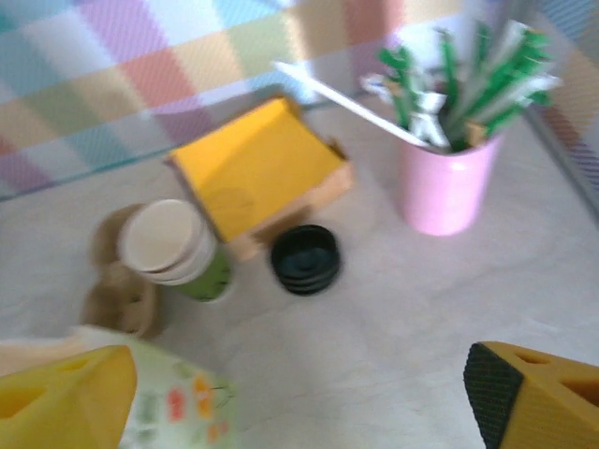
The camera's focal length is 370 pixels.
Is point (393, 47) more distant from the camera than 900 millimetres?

no

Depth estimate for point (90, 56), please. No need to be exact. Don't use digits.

five hundred forty millimetres

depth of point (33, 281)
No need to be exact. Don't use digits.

five hundred ninety-four millimetres

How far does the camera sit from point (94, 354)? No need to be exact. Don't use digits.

eighty-four millimetres

